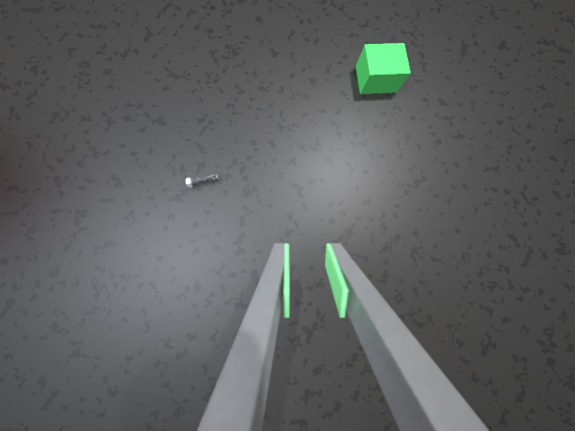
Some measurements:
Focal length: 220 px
farther from camera: the bolt located at (200, 180) or the spot at pixel (464, 108)?
(a) the spot at pixel (464, 108)
(b) the bolt located at (200, 180)
(a) the spot at pixel (464, 108)
Compute the norm of the vector from the spot at pixel (513, 239) to the bolt located at (200, 180).
(a) 0.076 m
(b) 0.229 m
(c) 0.132 m
(d) 0.044 m
(b) 0.229 m
Is distance camera to the spot at pixel (111, 290) smaller than 0.06 m?
(a) No
(b) Yes
(a) No
If I'm looking through this camera, how far away is the spot at pixel (11, 23)?
(a) 0.175 m
(b) 0.117 m
(a) 0.175 m
camera to the spot at pixel (513, 239) distance pls
(a) 0.064 m
(b) 0.102 m
(c) 0.040 m
(d) 0.163 m
(d) 0.163 m
For this photo, is the spot at pixel (63, 61) or the spot at pixel (102, 347) closer to the camera?
(a) the spot at pixel (102, 347)
(b) the spot at pixel (63, 61)
(a) the spot at pixel (102, 347)
What is the depth value of the spot at pixel (44, 192)?
(a) 0.239 m
(b) 0.153 m
(b) 0.153 m
